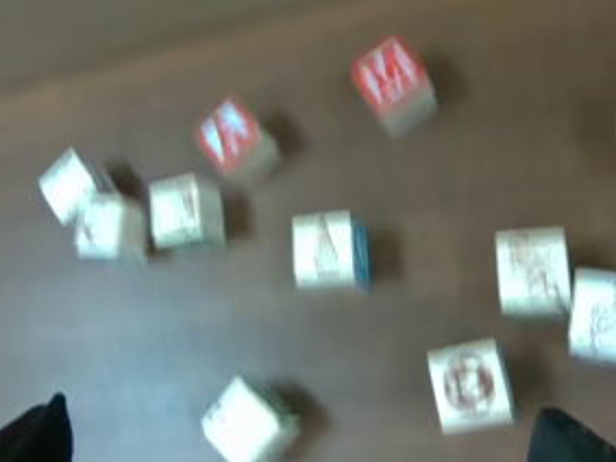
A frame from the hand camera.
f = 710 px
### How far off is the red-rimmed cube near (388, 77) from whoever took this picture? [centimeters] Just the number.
36.0

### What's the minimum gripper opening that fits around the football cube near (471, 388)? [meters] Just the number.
0.031

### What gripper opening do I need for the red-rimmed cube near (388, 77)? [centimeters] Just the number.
3.4

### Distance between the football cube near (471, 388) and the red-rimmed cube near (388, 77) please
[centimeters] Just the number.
15.6

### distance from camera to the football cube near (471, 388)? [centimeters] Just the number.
30.3

